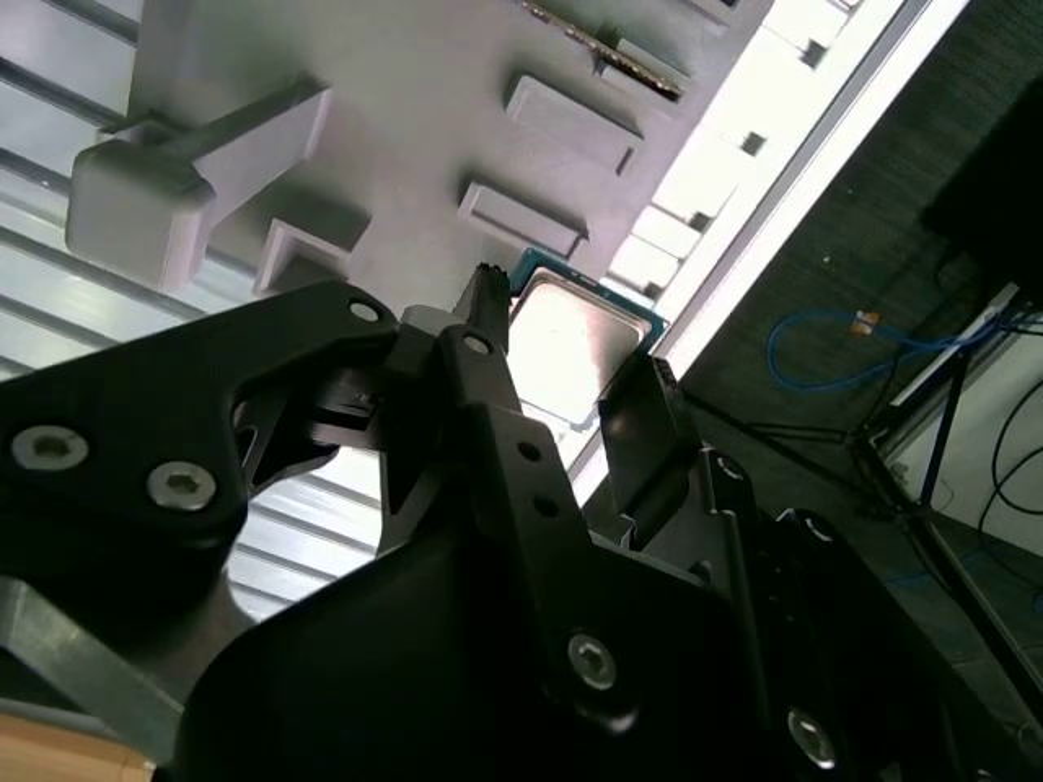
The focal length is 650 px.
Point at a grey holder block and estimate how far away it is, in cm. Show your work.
Location: (538, 105)
Edges: (512, 93), (631, 157)
Span in the image = sqrt((631 - 512)**2 + (157 - 93)**2) = 135 px
Actual span ~ 5.6 cm
Depth = focal length * actual span / span in the image = 650 * 5.6 / 135 = 27.0 cm
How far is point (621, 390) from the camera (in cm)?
15.6
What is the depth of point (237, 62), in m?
0.261
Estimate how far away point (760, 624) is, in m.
0.079
